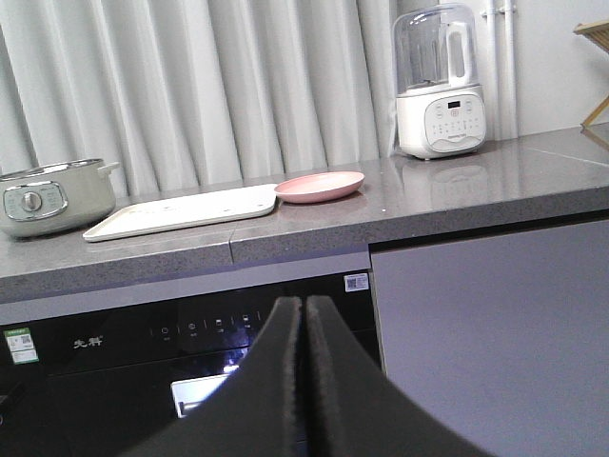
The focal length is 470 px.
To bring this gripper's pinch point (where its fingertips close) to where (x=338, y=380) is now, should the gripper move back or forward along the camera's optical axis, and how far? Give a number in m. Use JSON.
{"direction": "back", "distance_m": 0.041}

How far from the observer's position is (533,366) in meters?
0.849

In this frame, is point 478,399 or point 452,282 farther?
point 478,399

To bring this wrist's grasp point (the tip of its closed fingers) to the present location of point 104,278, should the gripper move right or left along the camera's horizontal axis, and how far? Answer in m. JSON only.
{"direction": "left", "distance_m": 0.330}

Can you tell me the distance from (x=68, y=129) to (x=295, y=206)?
2.747 ft

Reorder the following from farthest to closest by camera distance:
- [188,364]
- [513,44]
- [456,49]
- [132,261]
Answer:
[513,44]
[456,49]
[188,364]
[132,261]

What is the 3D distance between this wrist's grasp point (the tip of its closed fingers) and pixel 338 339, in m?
0.029

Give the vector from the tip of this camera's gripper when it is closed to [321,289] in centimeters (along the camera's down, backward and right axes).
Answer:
(10.1, -69.4, 2.9)

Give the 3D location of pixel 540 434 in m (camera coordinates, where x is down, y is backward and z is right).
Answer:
(0.412, -0.888, 0.441)

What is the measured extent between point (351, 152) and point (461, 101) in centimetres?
35.6

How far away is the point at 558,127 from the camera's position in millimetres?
1370

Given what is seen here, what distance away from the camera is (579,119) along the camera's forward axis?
1.365 m

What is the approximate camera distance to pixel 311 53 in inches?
52.25

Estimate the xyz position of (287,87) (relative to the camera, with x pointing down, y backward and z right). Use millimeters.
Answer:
(-363, -1345, -46)

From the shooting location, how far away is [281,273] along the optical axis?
2.636ft

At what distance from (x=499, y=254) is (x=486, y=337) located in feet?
0.506

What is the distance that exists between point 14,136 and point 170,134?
0.450 metres

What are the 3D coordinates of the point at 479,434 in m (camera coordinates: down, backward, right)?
(0.411, -0.886, 0.326)

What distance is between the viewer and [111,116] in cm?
137.6

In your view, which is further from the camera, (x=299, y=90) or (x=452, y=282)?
(x=299, y=90)

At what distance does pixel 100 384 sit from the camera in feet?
2.795

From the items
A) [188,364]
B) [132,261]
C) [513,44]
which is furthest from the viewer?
[513,44]

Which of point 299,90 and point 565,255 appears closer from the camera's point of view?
point 565,255

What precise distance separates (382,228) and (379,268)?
0.074 metres

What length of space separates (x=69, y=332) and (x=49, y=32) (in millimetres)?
919

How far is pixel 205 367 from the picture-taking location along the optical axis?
84.8 centimetres

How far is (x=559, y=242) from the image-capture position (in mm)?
789
